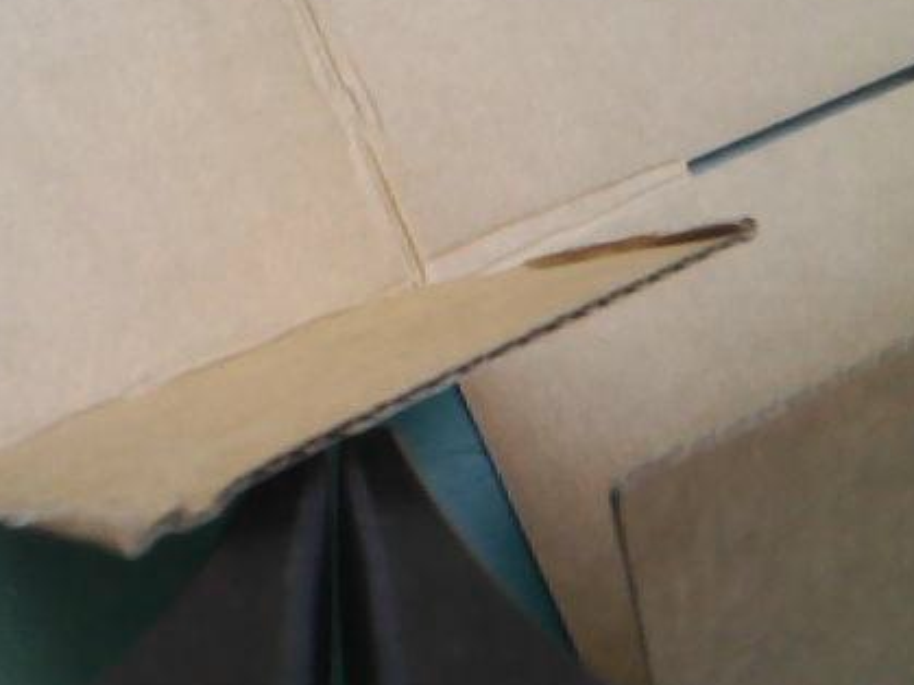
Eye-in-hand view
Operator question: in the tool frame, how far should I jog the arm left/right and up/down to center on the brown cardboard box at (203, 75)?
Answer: 2.4 centimetres left, 2.4 centimetres up
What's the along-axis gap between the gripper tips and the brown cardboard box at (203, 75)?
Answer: 11.1 centimetres
